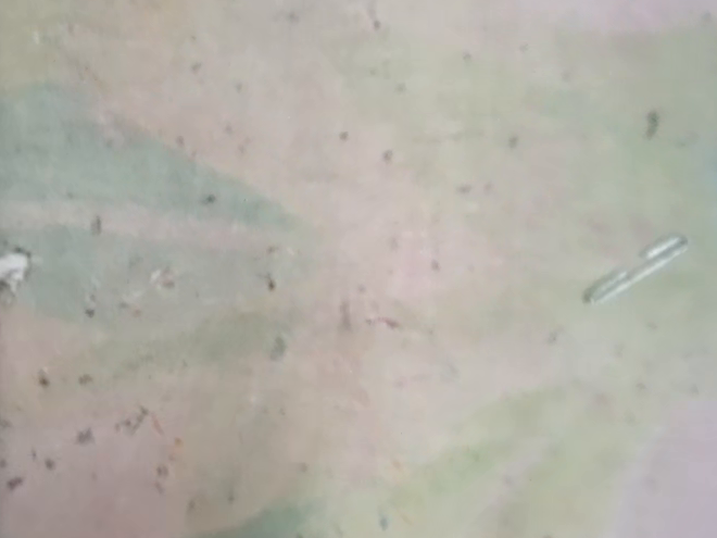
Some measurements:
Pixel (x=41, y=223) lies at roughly 3.2 inches from the camera.
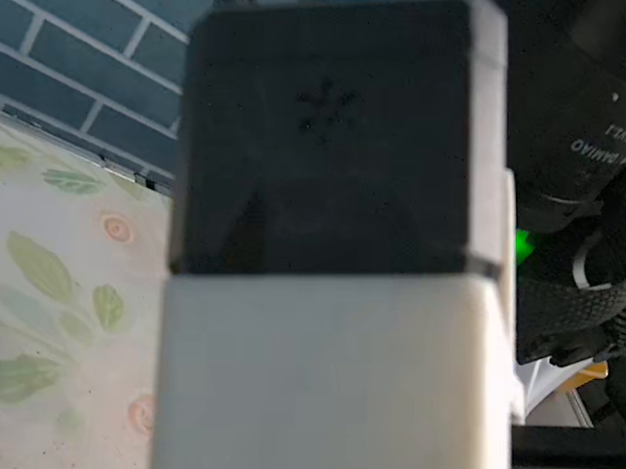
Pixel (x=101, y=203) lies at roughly 20.3 inches from the camera.
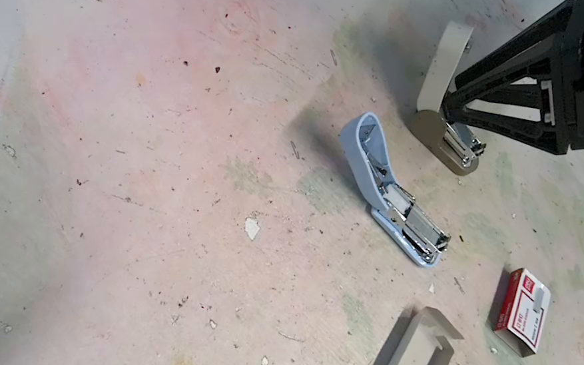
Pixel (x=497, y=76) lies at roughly 12.6 inches from the camera.
